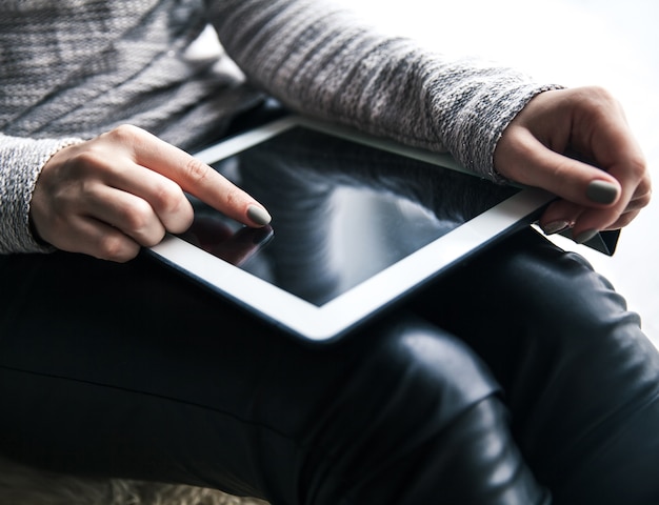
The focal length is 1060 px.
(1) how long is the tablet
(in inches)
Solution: 9.8
